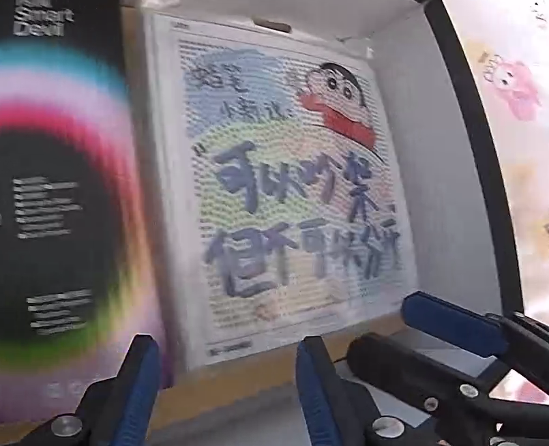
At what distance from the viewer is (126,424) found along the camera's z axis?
0.259 ft

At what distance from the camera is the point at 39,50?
141 millimetres

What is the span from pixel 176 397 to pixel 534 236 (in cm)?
34.5

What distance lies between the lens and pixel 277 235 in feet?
0.670

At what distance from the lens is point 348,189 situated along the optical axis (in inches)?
9.46

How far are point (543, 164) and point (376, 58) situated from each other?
219 mm

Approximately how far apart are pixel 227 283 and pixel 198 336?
27 mm

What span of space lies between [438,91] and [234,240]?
17.2 centimetres

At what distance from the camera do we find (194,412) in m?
0.178

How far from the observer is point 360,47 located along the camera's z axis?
283mm

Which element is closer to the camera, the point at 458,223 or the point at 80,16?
the point at 80,16

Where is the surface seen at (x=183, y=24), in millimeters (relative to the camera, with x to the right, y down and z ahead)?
(-44, -102, 194)

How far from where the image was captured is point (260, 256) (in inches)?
7.71

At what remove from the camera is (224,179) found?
19.1cm

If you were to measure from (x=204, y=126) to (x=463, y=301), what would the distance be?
0.638 feet

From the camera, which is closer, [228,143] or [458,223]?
[228,143]

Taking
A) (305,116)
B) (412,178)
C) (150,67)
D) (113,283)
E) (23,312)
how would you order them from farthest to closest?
(412,178), (305,116), (150,67), (113,283), (23,312)

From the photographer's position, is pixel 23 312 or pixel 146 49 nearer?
pixel 23 312

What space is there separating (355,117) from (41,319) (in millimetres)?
211

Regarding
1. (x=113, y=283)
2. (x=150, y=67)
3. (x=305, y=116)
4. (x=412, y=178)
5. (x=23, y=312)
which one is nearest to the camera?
(x=23, y=312)

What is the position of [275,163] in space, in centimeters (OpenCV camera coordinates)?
(0.1, -3.0, 21.1)

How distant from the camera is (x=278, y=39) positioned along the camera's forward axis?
231 millimetres

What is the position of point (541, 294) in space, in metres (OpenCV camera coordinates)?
(0.257, 0.063, 0.337)
